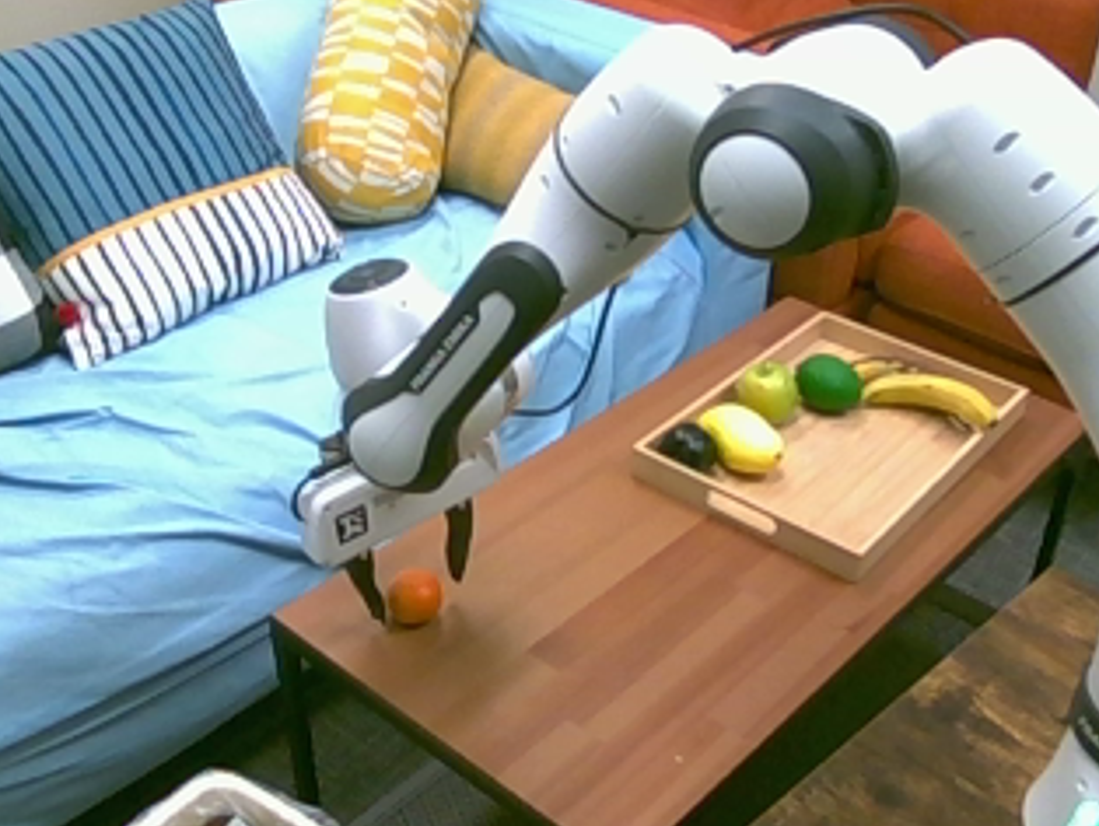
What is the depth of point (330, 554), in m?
1.218
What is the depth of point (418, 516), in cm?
126.4
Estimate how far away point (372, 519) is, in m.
1.232
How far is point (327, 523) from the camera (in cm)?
120.1
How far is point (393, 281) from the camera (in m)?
1.120
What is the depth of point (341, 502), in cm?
120.1
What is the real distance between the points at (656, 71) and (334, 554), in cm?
54.0
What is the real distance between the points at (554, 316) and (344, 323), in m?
0.228
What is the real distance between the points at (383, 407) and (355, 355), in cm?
11.1
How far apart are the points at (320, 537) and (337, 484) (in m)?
0.048
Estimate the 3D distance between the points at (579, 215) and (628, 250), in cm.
4.3
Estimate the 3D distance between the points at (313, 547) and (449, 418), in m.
0.255
